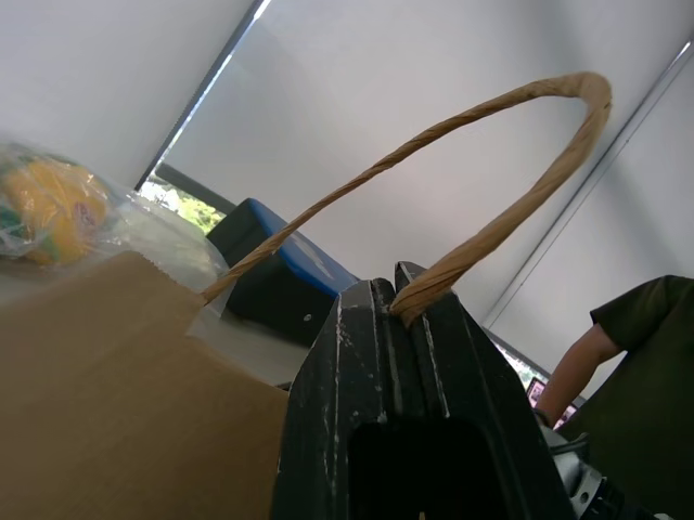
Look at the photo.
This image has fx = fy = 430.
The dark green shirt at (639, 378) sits 0.910 m from the camera.
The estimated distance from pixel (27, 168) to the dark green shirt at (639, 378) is 1.111 m.
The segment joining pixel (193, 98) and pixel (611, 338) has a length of 1.002 m.
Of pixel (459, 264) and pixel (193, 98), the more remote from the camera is pixel (193, 98).
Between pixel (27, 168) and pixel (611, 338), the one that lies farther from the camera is pixel (611, 338).
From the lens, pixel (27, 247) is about 0.354 m away.
